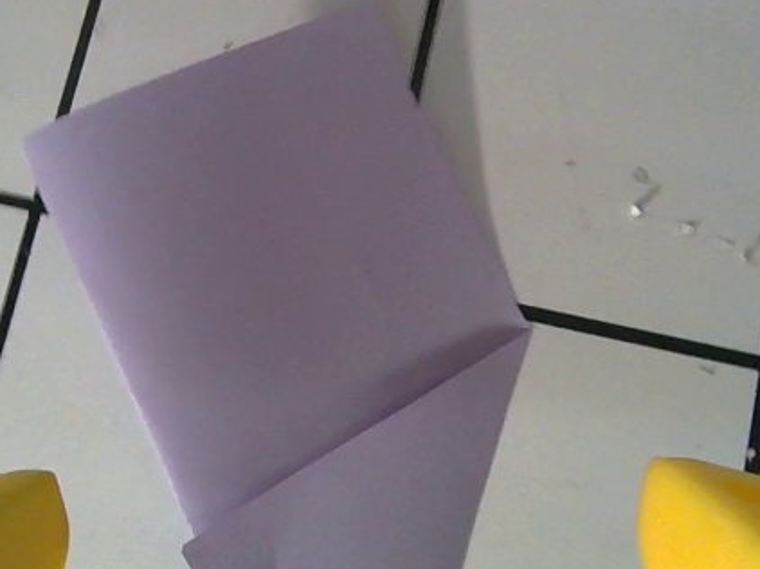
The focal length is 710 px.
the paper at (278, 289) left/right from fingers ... Left: 1.6 centimeters.
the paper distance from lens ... 18.0 centimeters.
